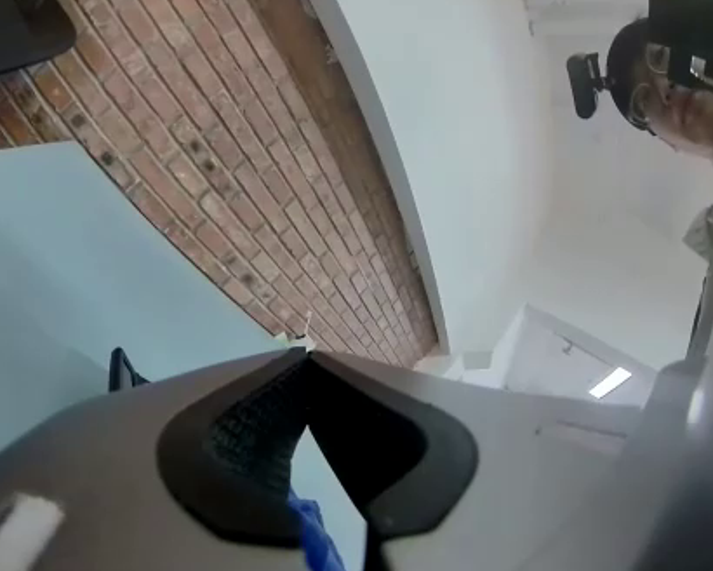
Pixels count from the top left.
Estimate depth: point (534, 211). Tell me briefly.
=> Seen from the camera, point (534, 211) lies at a depth of 65.3 inches.
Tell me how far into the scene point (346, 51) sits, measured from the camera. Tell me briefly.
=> The distance from the camera to point (346, 51) is 20.1 inches.
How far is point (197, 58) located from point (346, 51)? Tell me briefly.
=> Straight-line distance, point (197, 58) to point (346, 51): 15.0 inches.
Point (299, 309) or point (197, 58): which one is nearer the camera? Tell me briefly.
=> Of point (197, 58) and point (299, 309), the one nearer the lens is point (197, 58).
